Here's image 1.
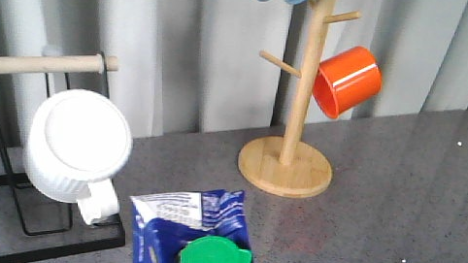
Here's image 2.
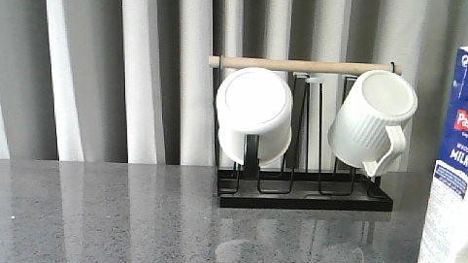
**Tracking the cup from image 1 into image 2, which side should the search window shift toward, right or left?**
Right

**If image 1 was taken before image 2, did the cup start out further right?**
No

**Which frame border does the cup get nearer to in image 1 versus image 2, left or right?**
Left

